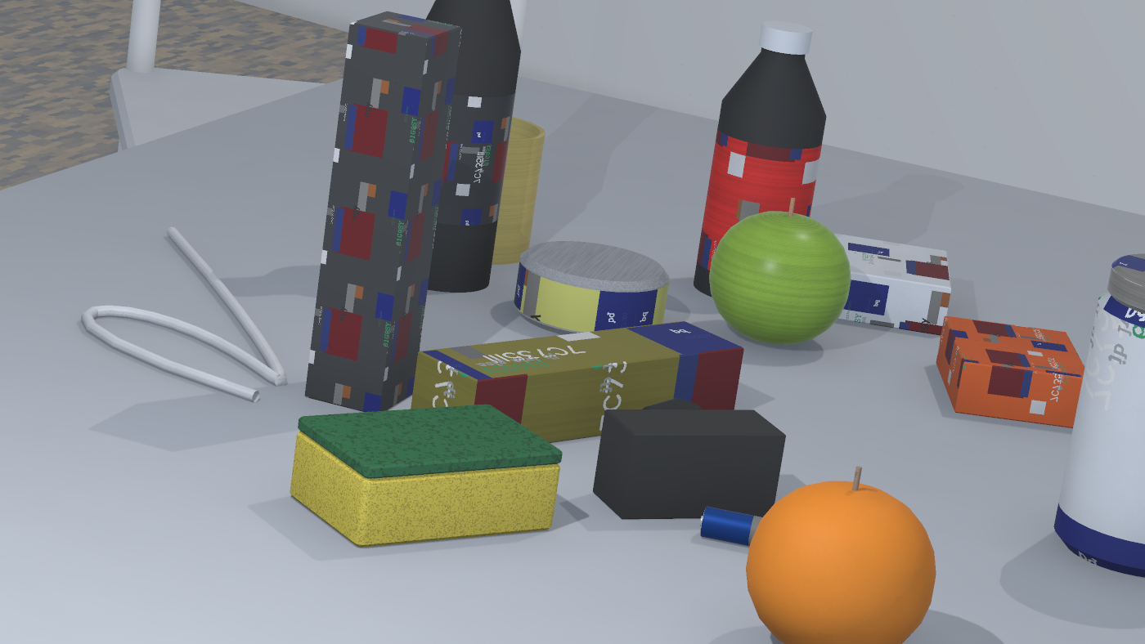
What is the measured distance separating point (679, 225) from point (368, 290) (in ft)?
1.622

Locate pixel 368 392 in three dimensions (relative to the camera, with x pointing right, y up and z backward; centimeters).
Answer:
(-10.1, -3.5, -154.2)

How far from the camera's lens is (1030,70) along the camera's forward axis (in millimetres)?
5041

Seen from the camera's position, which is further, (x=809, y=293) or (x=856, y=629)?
(x=809, y=293)

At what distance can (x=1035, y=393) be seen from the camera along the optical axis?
1.681 metres

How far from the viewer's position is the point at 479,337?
66.77 inches

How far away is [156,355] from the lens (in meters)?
1.566

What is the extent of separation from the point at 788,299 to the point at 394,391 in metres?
0.271

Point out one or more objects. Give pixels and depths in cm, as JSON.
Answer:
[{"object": "bottle", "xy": [764, 140], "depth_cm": 180.5}]

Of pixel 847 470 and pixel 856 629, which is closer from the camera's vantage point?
pixel 856 629

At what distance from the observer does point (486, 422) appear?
143.4cm

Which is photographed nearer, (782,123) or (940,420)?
(940,420)

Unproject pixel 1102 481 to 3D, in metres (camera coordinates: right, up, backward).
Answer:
(0.250, -0.075, -1.464)

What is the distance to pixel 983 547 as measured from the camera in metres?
1.481

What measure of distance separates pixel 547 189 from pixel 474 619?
0.761 metres

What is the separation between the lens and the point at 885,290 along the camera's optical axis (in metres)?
1.824

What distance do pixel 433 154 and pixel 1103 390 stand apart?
346mm

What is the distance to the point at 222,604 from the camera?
1.282m
